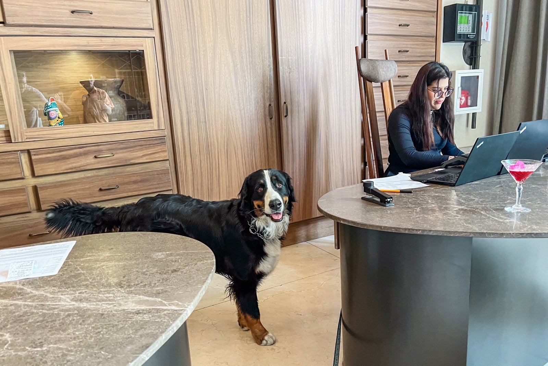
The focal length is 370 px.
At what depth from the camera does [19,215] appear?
207 cm

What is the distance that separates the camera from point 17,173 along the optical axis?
2.02 metres

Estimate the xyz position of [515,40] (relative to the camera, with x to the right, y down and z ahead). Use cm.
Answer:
(246, -145, 376)

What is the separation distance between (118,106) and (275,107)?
107 centimetres

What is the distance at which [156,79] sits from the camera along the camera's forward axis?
230 cm

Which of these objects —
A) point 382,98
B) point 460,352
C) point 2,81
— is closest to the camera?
point 460,352

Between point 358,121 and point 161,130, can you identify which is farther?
point 358,121

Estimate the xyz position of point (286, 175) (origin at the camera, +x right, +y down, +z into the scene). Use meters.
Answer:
(0.07, -0.04, 1.89)

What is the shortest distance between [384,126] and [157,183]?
194 centimetres

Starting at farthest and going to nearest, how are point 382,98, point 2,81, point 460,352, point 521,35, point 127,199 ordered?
point 521,35
point 382,98
point 127,199
point 2,81
point 460,352

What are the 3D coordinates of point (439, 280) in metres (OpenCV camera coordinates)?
(0.51, 0.30, 1.13)

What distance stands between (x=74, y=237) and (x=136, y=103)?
136cm

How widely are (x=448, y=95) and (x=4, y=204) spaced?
8.56ft

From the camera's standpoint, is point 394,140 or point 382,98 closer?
point 394,140

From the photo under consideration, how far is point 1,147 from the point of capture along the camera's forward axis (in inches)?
77.9

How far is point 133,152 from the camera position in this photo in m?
2.28

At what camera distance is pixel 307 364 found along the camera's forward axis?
1.59 metres

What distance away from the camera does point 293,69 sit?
2.70 metres

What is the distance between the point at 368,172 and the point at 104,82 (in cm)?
200

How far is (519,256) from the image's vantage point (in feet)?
3.90

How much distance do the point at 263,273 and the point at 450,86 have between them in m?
1.53

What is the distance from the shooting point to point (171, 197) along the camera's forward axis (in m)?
1.92

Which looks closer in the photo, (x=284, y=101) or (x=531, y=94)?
(x=284, y=101)
